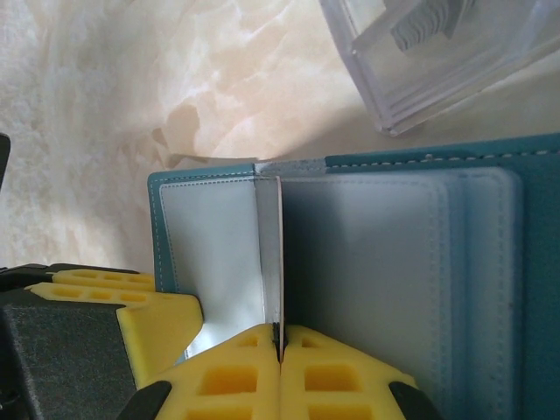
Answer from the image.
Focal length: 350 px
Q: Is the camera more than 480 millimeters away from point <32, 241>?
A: nope
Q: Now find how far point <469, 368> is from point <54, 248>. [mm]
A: approx. 347 millimeters
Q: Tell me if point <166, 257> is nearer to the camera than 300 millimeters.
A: yep
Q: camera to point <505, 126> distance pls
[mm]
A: approx. 75 millimeters
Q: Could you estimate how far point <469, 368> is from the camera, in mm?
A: approx. 72 millimeters
